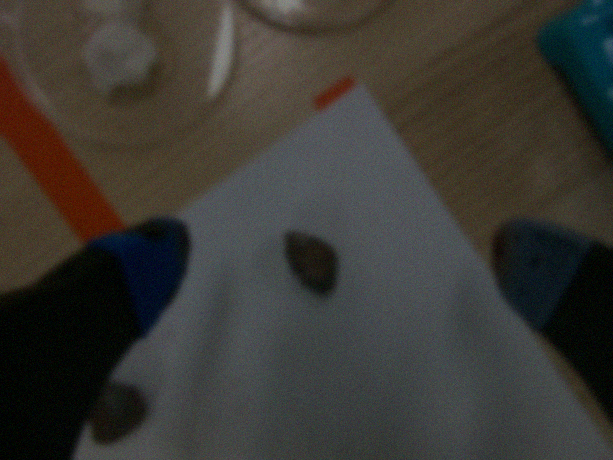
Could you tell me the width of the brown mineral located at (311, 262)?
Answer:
19 mm
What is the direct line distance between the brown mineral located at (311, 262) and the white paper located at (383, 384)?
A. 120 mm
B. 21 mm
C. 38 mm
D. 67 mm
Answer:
D
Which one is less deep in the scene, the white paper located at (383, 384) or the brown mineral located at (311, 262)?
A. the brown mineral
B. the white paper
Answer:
A
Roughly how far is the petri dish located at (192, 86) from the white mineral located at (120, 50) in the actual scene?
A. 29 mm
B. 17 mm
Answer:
A
